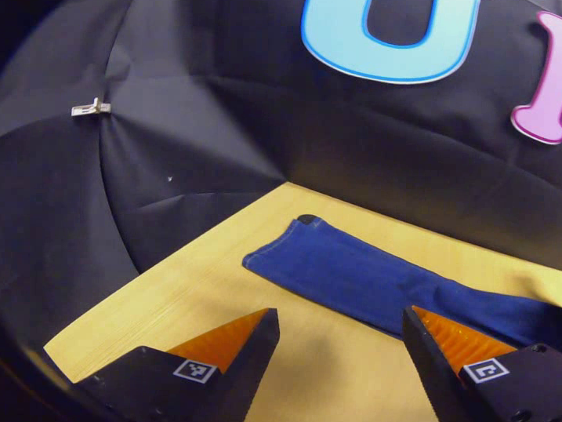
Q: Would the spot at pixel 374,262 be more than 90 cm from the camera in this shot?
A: No
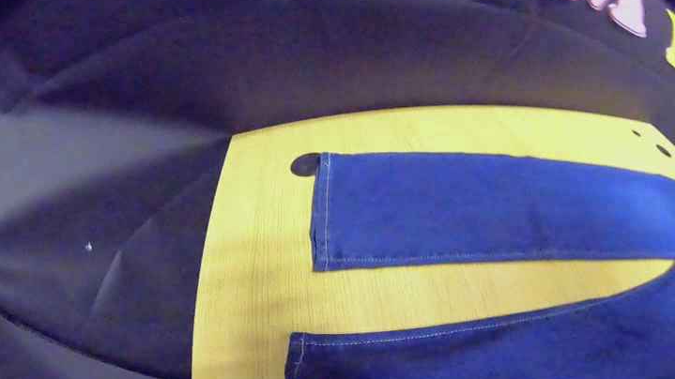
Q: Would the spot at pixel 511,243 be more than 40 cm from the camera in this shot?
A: No
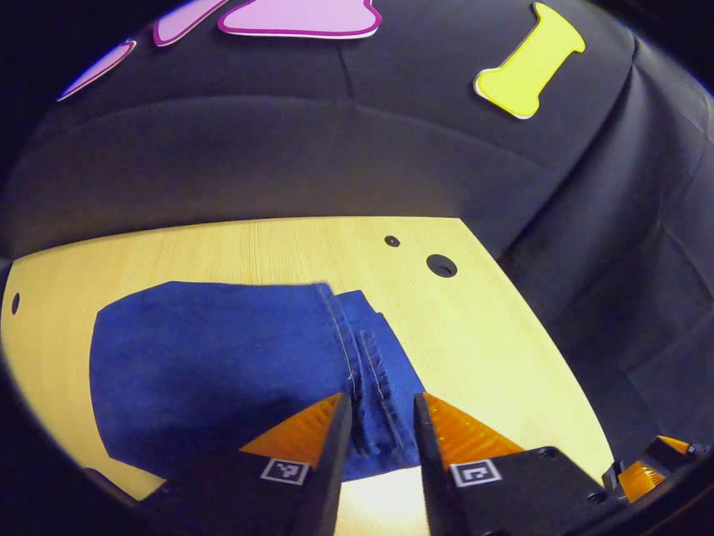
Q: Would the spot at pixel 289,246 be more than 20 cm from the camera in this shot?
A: Yes
